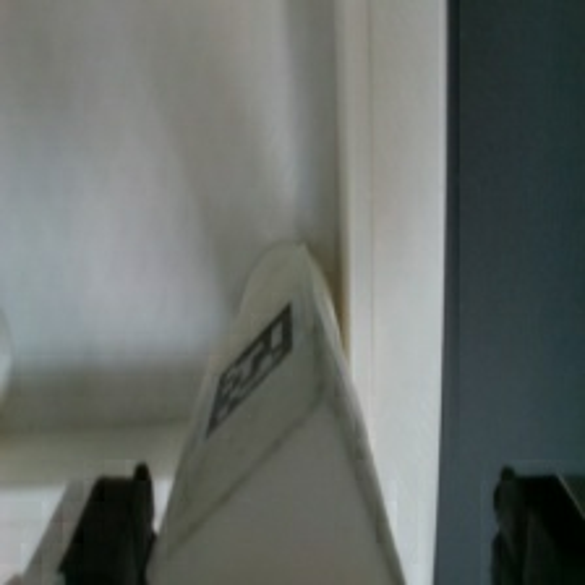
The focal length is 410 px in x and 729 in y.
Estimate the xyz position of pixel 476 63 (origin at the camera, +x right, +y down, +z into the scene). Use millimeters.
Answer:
(60, -42, 139)

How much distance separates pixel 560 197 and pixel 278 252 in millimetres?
101

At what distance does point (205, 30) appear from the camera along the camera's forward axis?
13.2 centimetres

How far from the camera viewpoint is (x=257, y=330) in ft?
0.34

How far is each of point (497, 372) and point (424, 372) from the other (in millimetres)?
48

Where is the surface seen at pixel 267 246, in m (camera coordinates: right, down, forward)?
(-0.010, -0.008, 0.142)

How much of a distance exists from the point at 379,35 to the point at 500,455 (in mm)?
106

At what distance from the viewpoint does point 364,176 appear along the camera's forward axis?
11.5 cm

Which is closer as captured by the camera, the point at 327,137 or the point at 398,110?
the point at 398,110

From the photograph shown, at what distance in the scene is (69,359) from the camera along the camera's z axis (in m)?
0.14

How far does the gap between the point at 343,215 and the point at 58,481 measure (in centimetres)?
9.8

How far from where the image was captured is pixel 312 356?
0.07 m

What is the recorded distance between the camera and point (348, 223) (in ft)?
0.39

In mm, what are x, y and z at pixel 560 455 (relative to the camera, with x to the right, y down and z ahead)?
(102, 37, 161)

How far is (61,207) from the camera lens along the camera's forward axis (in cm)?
13.8

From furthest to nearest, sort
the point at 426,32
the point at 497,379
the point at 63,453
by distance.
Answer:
the point at 497,379
the point at 63,453
the point at 426,32

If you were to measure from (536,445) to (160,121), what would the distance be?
15.4 centimetres

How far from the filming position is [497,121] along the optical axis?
0.14m

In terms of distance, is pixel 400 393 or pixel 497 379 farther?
pixel 497 379

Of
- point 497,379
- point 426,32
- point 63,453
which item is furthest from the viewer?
point 497,379

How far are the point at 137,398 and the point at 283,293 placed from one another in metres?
0.07

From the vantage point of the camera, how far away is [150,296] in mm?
143
